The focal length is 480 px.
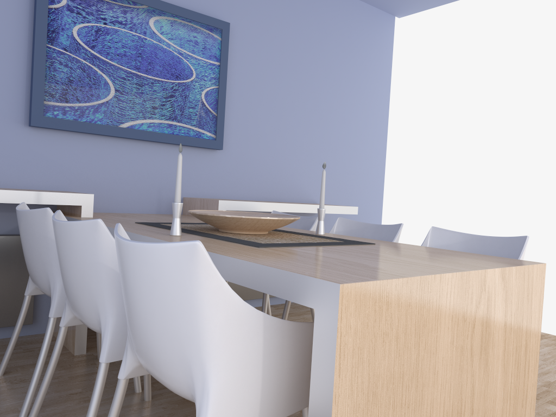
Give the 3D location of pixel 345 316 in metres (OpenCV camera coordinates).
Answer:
(0.14, 0.22, 1.00)

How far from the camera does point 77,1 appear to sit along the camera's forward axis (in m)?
2.77

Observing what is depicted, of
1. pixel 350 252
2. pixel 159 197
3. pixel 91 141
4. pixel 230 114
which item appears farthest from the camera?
pixel 230 114

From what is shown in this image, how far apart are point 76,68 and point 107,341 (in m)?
1.93

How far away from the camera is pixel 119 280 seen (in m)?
1.45

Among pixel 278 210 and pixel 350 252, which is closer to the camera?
pixel 350 252

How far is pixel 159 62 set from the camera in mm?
3108

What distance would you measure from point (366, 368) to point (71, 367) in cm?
179

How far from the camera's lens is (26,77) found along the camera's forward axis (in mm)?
2691

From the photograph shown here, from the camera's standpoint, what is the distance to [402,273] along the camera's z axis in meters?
1.18

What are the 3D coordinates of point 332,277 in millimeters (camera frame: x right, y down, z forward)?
(120, 152, 1060)

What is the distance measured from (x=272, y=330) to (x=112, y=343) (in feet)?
2.01

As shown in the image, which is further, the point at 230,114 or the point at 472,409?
the point at 230,114

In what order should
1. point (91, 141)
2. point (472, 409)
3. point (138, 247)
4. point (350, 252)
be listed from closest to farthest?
point (138, 247)
point (472, 409)
point (350, 252)
point (91, 141)

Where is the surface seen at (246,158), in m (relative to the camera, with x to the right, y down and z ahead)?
(-0.24, -0.38, 3.67)

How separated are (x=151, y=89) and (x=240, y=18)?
966 mm

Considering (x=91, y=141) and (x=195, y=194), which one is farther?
(x=195, y=194)

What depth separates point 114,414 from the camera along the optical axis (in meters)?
1.31

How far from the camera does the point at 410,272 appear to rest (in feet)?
3.99

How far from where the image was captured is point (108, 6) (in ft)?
9.47

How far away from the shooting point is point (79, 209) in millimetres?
2503

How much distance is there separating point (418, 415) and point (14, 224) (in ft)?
7.88

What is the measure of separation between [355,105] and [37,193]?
2.92m
